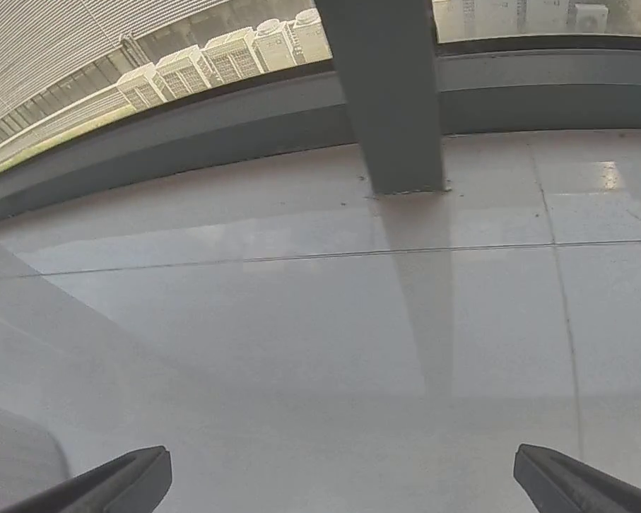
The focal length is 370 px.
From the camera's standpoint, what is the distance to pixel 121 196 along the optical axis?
48.5 centimetres

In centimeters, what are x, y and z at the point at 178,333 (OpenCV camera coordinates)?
(-13.3, 7.1, 32.7)

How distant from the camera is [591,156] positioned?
0.925ft

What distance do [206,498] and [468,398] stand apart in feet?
0.67

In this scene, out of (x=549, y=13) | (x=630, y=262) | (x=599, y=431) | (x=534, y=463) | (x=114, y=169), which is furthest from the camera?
(x=114, y=169)

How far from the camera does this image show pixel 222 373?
0.951 feet

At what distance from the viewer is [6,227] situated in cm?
60.1

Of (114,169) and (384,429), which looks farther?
(114,169)

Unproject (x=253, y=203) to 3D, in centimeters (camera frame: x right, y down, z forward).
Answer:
(-7.1, -5.6, 38.4)

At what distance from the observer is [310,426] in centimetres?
24.5

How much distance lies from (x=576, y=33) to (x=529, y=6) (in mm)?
61

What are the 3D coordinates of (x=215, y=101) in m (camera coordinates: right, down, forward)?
(-0.132, -0.194, 0.436)

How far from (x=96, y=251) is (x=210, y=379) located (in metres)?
0.27

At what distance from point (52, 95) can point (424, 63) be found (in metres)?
0.58

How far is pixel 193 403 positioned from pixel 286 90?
0.33 m

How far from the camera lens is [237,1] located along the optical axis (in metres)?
0.34

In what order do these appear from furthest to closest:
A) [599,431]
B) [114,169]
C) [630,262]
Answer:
[114,169]
[630,262]
[599,431]

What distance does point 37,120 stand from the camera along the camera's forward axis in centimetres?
52.9

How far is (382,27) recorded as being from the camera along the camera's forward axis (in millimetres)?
188

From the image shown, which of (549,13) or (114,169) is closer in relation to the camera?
(549,13)

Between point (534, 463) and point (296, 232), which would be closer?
point (534, 463)

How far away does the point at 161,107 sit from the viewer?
474mm

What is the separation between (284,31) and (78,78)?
1.065 feet
